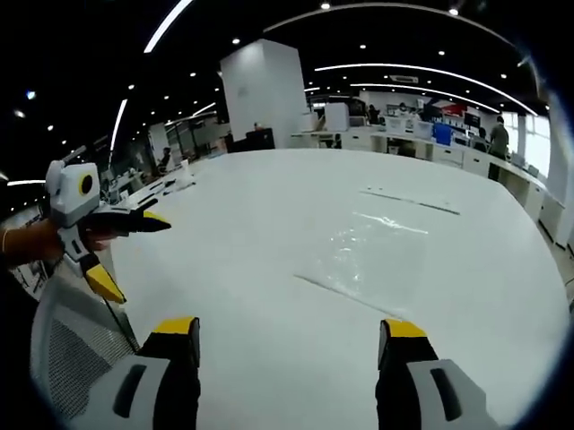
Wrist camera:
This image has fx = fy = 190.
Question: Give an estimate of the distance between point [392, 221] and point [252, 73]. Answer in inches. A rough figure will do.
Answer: Roughly 107 in.

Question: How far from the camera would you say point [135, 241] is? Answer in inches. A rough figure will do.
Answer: 17 in, roughly.

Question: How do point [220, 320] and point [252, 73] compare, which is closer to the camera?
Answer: I'd say point [220, 320].

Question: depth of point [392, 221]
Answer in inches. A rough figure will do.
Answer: Roughly 14 in from the viewpoint.

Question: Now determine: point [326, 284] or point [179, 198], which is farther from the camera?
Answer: It would be point [179, 198].

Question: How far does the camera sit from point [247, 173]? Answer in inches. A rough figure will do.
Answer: Roughly 32 in from the viewpoint.

